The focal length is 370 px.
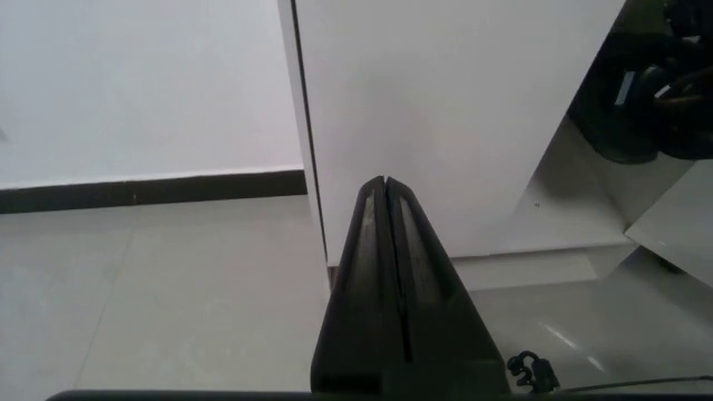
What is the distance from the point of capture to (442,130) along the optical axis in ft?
0.957

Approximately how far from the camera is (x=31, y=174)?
579 millimetres

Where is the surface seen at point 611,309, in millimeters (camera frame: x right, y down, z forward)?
(389, 154, 536)

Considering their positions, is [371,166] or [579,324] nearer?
[371,166]

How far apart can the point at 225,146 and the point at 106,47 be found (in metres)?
0.193

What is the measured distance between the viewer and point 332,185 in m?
0.330

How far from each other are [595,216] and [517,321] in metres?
0.183

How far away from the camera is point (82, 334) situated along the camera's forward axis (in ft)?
1.688

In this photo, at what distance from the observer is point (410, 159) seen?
0.313 m

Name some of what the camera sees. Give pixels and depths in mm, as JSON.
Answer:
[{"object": "slippers", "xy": [645, 100], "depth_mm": 311}]

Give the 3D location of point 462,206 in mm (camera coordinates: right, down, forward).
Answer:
(112, 0, 368)

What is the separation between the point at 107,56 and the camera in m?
0.453

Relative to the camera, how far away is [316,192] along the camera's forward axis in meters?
0.333

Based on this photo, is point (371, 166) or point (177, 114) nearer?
point (371, 166)

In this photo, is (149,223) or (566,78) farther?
(149,223)

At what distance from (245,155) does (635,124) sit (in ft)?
1.657

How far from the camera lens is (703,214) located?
379 mm

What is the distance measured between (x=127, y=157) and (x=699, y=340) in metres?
0.896
